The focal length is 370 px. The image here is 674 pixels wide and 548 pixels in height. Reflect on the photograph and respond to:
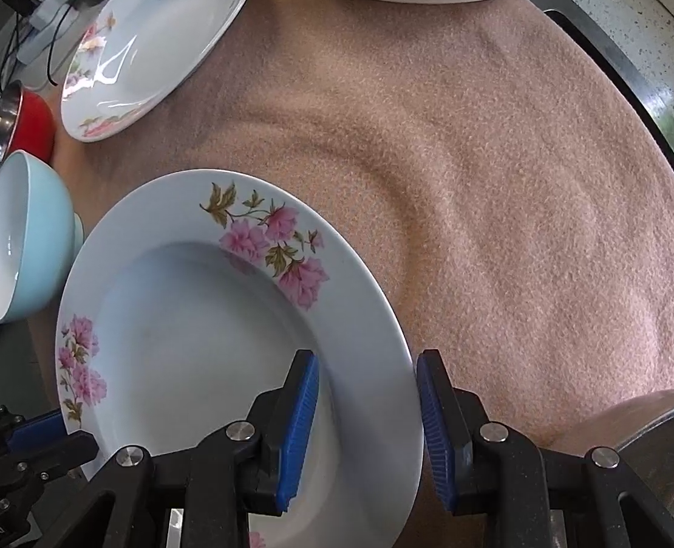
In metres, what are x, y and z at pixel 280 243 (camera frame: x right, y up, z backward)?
(-0.020, 0.011, -0.134)

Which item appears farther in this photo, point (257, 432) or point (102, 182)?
point (102, 182)

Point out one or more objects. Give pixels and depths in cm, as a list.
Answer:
- pink cloth (516, 219): 14.5 cm
- matching flowered plate (164, 30): 21.4 cm

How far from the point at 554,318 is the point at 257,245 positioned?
0.123 meters

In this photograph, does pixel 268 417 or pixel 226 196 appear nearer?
pixel 268 417

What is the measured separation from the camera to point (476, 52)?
15.8 cm

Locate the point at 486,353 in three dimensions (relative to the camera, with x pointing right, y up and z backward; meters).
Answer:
(0.060, -0.033, -0.141)

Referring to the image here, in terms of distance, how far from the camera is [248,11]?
0.197 meters

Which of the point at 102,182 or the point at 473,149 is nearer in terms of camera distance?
the point at 473,149

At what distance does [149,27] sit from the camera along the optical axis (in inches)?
8.66

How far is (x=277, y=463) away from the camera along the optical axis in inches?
2.89

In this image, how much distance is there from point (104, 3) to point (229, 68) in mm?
351

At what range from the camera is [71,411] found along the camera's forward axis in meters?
0.167

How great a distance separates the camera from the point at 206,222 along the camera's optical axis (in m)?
0.146

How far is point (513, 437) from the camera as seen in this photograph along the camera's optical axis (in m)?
0.072

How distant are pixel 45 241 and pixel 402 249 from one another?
193 millimetres

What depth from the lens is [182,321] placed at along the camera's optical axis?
0.164m

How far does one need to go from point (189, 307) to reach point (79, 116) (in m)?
0.174
